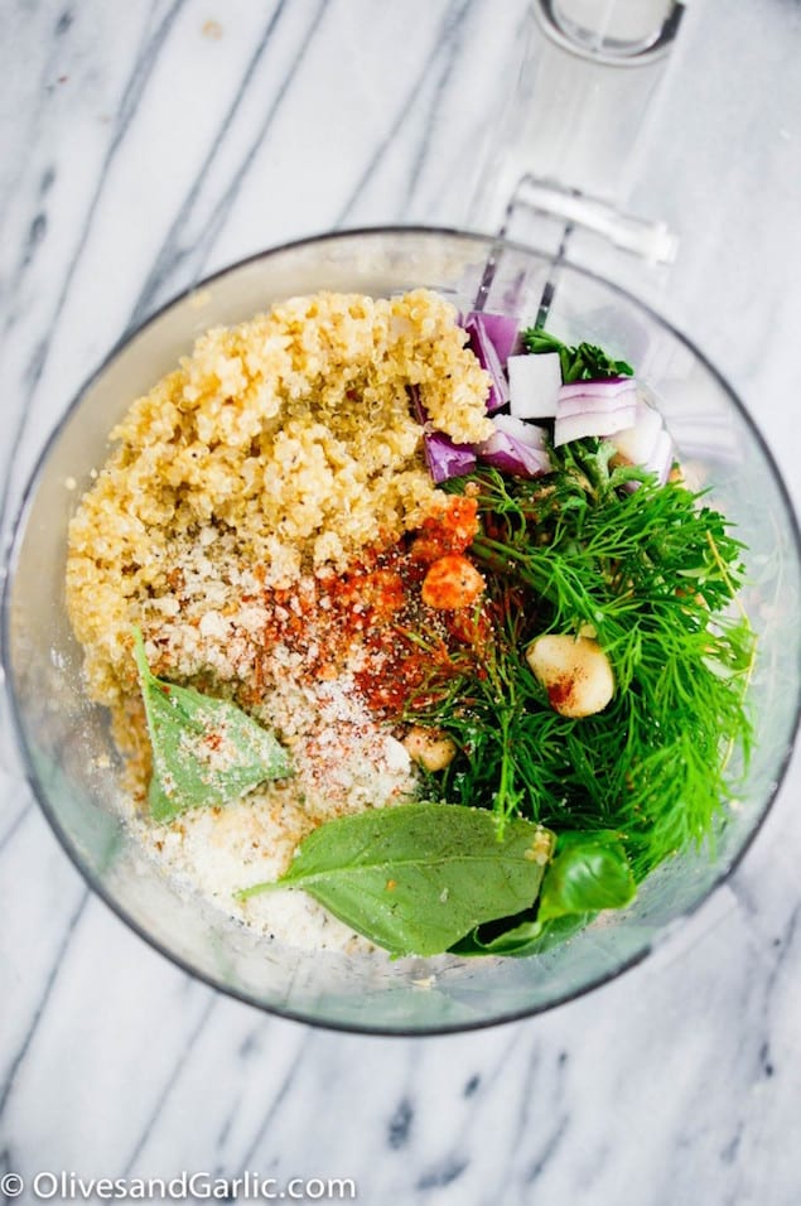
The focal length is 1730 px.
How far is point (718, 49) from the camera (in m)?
0.42
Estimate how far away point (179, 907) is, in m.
0.39
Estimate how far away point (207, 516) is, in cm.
37.2
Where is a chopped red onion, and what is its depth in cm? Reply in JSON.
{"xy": [487, 358], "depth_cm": 38.2}
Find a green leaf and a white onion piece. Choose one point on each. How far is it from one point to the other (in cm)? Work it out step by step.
Green leaf: pixel (419, 872), depth ≈ 37.0 cm
White onion piece: pixel (598, 387), depth ≈ 38.1 cm
Gap in the image plane ≈ 11.2 cm
Depth gap = 38.1 − 37.0 = 1.1 cm
Total distance = √(gap in the image plane² + depth gap²) = √(11.2² + 1.1²) = 11.3 cm
